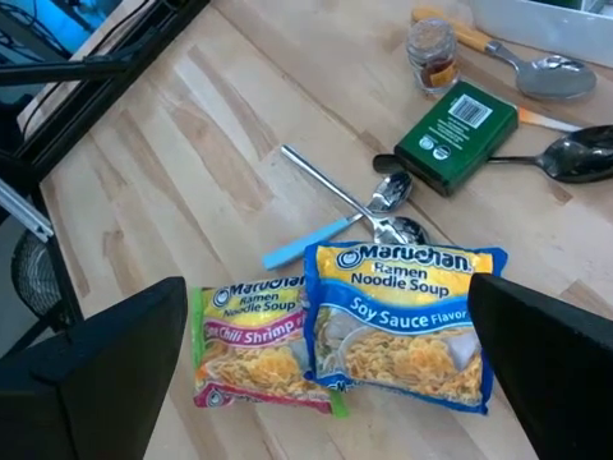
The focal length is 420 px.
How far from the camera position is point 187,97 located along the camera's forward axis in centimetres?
53.7

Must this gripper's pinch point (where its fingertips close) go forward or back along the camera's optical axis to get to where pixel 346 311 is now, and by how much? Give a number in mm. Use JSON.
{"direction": "forward", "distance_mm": 191}

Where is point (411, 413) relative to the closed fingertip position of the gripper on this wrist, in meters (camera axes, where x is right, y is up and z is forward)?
(0.070, -0.119, 0.203)

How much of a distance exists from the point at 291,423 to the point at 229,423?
0.06m

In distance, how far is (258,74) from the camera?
19.41 inches

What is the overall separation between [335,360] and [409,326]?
0.191ft

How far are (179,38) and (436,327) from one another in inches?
20.70

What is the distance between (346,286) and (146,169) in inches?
13.55

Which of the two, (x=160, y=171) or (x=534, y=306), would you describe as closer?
(x=534, y=306)

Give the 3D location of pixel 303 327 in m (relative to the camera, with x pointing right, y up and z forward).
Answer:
(-0.003, -0.072, 0.308)

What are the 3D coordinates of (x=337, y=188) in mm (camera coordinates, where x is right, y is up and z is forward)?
(29, 40, 398)

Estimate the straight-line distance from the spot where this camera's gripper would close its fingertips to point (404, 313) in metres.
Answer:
0.20

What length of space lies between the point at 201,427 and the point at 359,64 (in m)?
0.39

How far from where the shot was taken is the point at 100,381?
68mm

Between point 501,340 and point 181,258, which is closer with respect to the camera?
point 501,340

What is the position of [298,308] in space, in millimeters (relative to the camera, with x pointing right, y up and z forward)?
(-7, -63, 334)

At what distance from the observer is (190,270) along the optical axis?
44.4 centimetres

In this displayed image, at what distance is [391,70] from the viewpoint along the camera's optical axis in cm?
41.6

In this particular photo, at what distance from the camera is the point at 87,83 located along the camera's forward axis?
1.997ft

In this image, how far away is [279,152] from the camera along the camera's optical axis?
444mm

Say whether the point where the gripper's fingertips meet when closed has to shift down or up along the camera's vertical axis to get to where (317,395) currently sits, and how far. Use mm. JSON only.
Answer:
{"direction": "down", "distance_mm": 102}

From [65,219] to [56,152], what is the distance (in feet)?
0.38

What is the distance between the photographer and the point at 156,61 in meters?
0.59

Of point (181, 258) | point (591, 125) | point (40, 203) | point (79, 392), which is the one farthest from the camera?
point (40, 203)

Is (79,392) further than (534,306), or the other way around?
(534,306)

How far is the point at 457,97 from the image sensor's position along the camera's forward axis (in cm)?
34.2

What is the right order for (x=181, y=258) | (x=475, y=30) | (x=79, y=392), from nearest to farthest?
(x=79, y=392)
(x=475, y=30)
(x=181, y=258)
